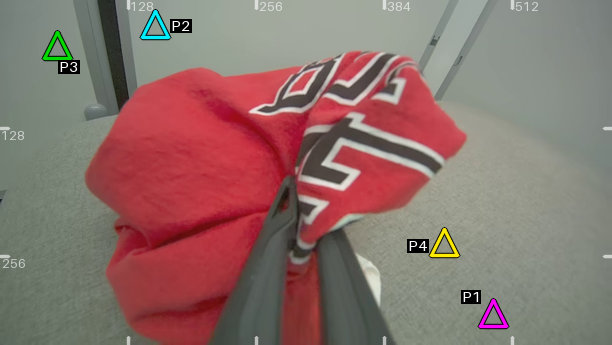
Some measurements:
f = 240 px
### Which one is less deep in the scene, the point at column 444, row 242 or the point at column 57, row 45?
The point at column 444, row 242.

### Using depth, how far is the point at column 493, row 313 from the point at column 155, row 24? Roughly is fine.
About 608 mm.

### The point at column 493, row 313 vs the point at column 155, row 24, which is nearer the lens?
The point at column 493, row 313.

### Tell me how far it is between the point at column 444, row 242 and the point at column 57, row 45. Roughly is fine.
About 604 mm.

